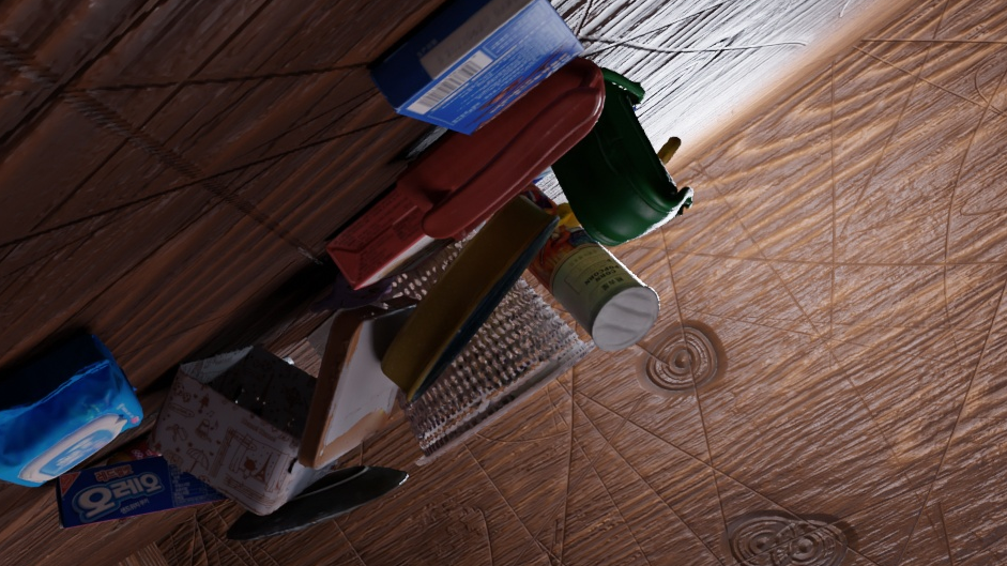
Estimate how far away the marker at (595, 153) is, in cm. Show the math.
Edge pixels: (607, 93), (607, 189)
Physical span across the view ≈ 10.0 cm
Apparent span = 189 − 93 = 96 px
Focal length ≈ 980 px
Depth = focal length × physical span / apparent span = 980 × 10.0 / 96 = 102.1 cm
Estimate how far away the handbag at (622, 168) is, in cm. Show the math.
Edge pixels: (601, 69), (674, 217)
Physical span across the view ≈ 13.1 cm
Apparent span = √((674 − 601)² + (217 − 69)²) = 165 px
Depth = focal length × physical span / apparent span = 980 × 13.1 / 165 = 77.8 cm
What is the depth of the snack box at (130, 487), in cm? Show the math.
Edge pixels: (59, 522), (221, 494)
Physical span across the view ≈ 16.2 cm
Apparent span = √((221 − 59)² + (522 − 494)²) = 164 px
Depth = focal length × physical span / apparent span = 980 × 16.2 / 164 = 96.8 cm
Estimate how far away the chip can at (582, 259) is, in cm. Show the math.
Edge pixels: (522, 193), (654, 324)
Physical span across the view ≈ 18.1 cm
Apparent span = √((654 − 522)² + (324 − 193)²) = 186 px
Depth = focal length × physical span / apparent span = 980 × 18.1 / 186 = 95.4 cm
